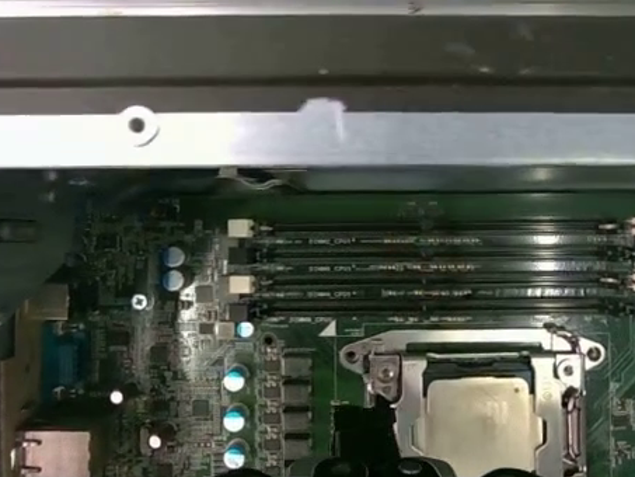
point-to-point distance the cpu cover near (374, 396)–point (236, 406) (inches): 2.1
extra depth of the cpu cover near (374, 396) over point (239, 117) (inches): 5.6
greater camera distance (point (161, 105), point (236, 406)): point (236, 406)
